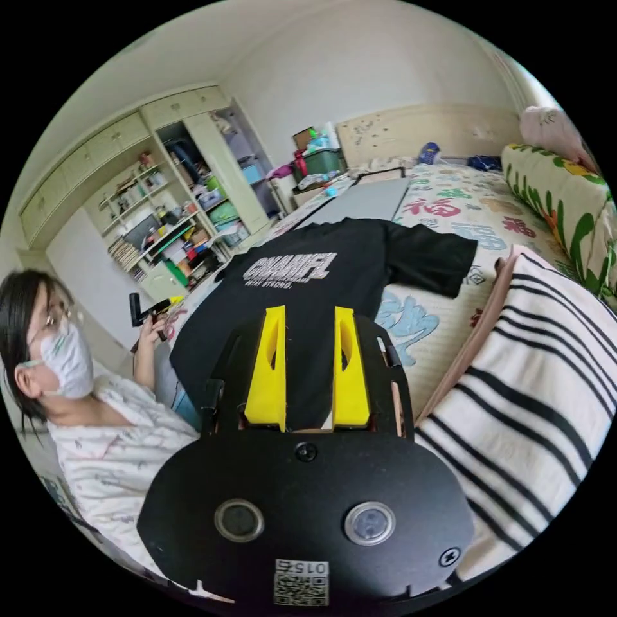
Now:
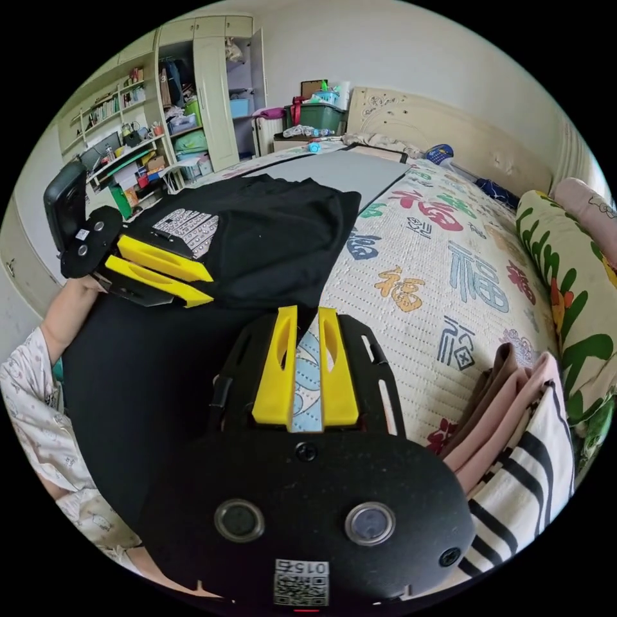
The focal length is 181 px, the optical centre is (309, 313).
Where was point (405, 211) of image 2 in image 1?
[416, 216]
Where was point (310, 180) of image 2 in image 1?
[347, 218]
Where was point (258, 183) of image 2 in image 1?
[312, 230]
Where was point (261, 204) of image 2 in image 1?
[324, 242]
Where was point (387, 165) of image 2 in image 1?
[392, 184]
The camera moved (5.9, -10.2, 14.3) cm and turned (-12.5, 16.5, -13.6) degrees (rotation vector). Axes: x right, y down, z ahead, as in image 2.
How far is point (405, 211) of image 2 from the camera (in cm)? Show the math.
Match in image 1: (416, 216)
Lens distortion: too large to triangulate
Depth ≈ 31.2 cm
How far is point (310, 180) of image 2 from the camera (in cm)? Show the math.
Match in image 1: (347, 218)
Lens distortion: too large to triangulate
Depth ≈ 36.2 cm
